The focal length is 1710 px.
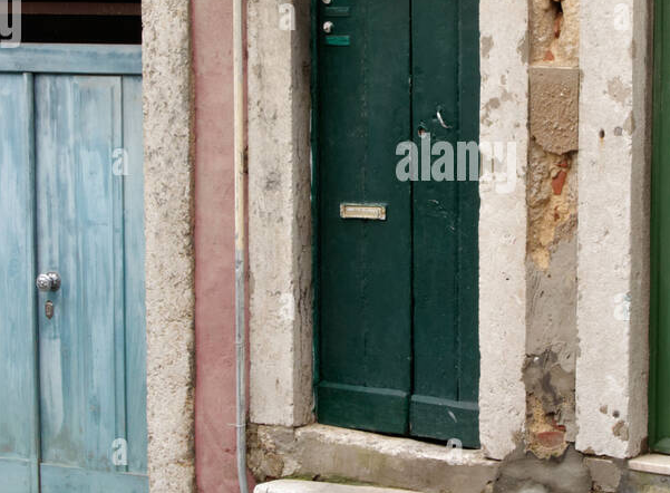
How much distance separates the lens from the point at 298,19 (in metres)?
7.38

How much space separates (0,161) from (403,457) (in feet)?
8.15

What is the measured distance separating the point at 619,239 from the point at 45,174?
9.58ft

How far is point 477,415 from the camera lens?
727 cm

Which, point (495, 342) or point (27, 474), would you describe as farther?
point (27, 474)

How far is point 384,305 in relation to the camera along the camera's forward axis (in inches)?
295

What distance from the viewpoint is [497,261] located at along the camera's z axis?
6.99m

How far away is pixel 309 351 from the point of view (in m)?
7.63

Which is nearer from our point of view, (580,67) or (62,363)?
(580,67)

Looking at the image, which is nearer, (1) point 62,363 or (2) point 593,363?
(2) point 593,363

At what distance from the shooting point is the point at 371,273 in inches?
296

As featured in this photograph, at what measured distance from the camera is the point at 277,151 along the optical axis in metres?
7.44

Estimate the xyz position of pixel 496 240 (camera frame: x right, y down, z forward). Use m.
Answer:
(0.66, -0.02, 6.97)

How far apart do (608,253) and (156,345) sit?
2216 millimetres

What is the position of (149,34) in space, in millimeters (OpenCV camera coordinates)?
(-821, -946, 7667)

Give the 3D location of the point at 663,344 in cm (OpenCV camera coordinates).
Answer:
(132, 39, 681)

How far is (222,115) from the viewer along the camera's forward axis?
7592 mm

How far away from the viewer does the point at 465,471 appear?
7.14m

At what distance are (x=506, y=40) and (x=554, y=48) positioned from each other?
7.7 inches

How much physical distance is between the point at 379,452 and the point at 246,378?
71 centimetres

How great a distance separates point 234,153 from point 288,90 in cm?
39
